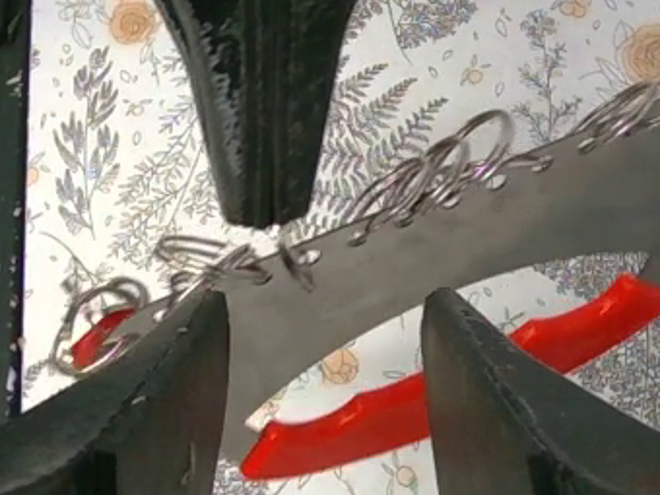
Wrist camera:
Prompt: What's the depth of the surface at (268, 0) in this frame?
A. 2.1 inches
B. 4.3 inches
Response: B

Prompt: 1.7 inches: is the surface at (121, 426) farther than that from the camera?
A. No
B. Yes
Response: B

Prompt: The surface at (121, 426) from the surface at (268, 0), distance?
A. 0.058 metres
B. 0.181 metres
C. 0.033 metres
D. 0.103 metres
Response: A

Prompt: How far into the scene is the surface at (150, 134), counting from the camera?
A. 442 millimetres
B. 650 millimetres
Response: A

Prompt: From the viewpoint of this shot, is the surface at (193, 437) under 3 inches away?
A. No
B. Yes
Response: A

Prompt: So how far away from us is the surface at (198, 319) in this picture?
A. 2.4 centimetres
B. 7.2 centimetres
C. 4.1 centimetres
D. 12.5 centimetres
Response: D

